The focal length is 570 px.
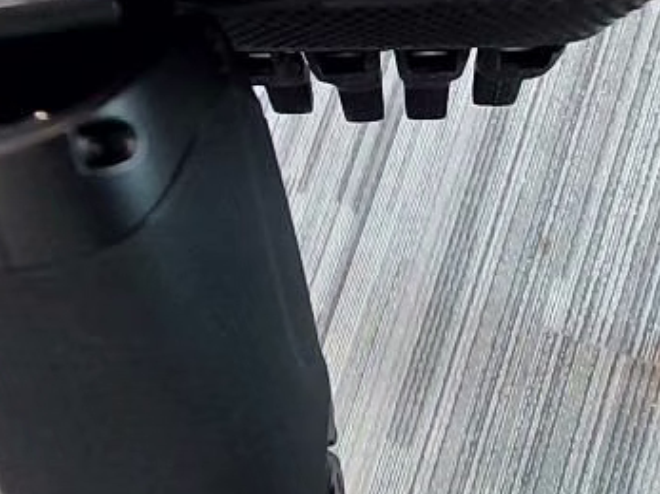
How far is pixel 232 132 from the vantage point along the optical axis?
68 mm

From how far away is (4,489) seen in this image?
73mm

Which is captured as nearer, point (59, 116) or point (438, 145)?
point (59, 116)

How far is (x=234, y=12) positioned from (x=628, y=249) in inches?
21.29

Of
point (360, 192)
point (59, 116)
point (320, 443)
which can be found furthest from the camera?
point (360, 192)

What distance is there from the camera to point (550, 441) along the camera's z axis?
0.53 m

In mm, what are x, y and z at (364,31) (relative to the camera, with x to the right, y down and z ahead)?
(4, -27, 69)

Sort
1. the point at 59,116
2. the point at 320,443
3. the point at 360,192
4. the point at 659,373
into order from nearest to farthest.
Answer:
1. the point at 59,116
2. the point at 320,443
3. the point at 659,373
4. the point at 360,192

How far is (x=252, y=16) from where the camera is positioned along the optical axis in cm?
6.7

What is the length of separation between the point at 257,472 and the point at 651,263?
0.54 m

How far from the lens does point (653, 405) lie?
0.50 metres

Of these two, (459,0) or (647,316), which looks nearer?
(459,0)

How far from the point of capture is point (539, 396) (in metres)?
0.54

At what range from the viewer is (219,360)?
0.213 feet

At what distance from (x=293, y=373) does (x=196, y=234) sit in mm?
25

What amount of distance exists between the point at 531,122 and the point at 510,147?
3.3 cm

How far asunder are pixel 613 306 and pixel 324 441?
0.51 m

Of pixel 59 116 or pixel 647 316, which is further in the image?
pixel 647 316

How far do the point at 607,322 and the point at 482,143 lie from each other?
21.1 cm

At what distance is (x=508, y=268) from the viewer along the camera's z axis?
1.826 ft

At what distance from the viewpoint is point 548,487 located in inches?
20.73

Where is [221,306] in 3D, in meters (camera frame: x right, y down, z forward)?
(-0.012, 0.006, 0.064)

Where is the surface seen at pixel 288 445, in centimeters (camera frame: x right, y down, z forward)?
(-0.5, 2.5, 7.6)
